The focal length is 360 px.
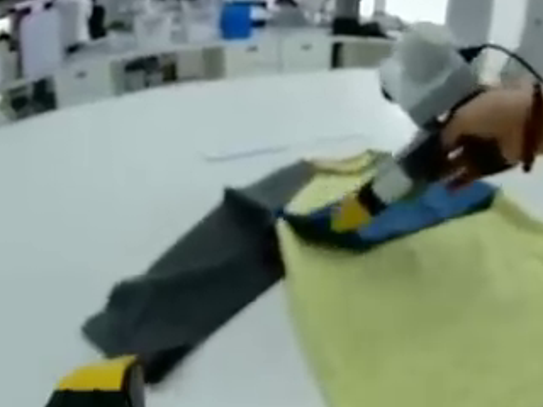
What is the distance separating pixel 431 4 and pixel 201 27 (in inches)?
165.33

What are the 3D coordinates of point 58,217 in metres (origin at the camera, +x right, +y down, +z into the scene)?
(-0.299, 0.017, 0.434)

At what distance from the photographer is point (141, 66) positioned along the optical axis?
453.2 centimetres

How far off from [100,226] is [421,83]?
386mm

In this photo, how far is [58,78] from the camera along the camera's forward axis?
1908mm

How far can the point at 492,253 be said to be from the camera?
1.086ft

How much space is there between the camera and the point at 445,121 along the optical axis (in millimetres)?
251

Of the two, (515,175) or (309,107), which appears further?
(309,107)

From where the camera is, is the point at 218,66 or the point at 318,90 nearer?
the point at 318,90

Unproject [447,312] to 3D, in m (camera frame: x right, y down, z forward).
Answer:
(0.147, 0.095, 0.271)

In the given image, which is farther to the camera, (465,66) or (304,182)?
(304,182)

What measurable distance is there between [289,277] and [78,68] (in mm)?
2274

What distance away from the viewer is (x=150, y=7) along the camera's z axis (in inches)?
200.85

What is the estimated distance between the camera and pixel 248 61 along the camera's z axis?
2335mm

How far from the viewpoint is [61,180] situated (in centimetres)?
53.2

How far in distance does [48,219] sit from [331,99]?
0.687m

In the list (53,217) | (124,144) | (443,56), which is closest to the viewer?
(443,56)

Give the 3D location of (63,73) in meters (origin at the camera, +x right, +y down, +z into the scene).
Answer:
(-1.374, -0.804, 1.915)

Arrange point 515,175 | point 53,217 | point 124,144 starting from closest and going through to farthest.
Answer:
point 53,217
point 515,175
point 124,144

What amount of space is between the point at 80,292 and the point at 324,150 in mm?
424

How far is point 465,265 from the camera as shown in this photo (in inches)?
12.63

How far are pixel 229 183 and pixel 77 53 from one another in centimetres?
287.5

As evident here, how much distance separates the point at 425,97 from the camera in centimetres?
24.8
